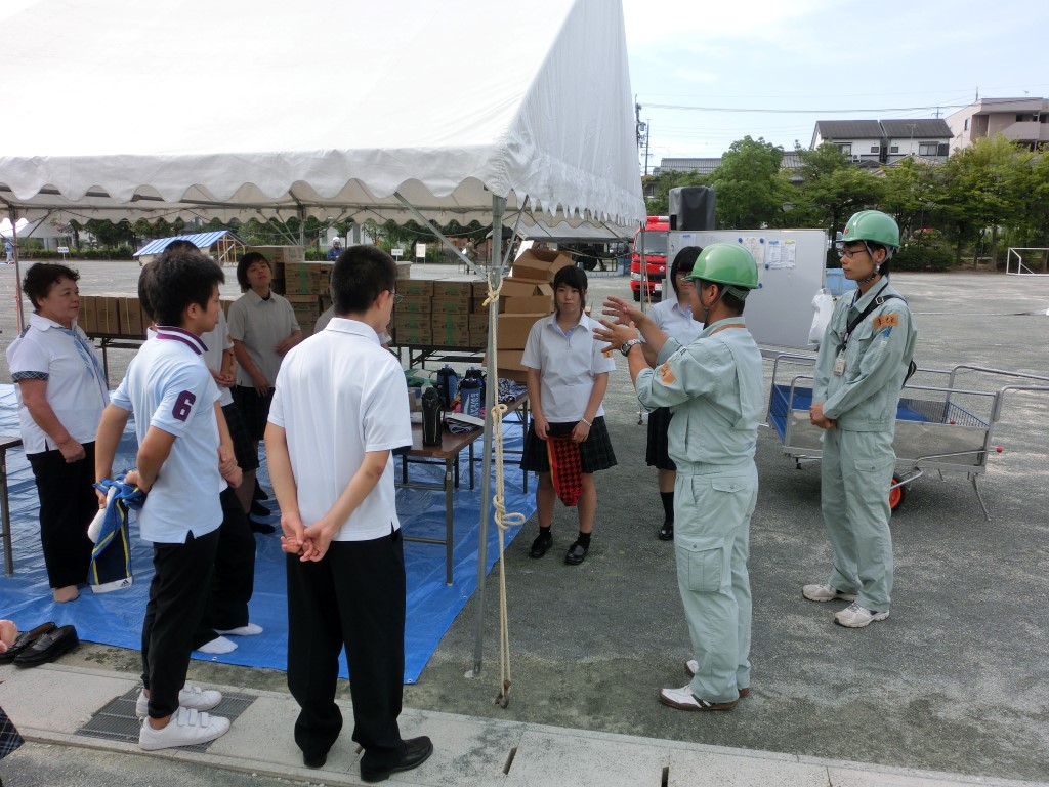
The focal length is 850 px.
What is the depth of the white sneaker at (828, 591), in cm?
432.6
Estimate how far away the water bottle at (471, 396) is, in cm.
508.3
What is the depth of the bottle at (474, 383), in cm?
519.5
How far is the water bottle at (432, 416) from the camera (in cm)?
434.1
